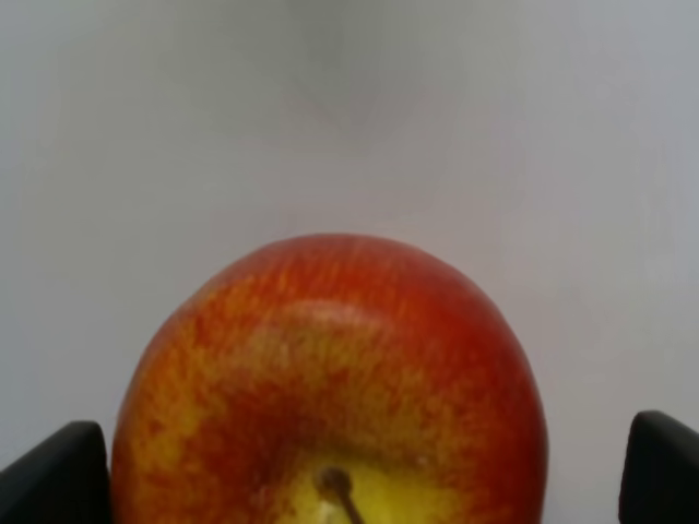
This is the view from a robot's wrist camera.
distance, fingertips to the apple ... 2.4 centimetres.
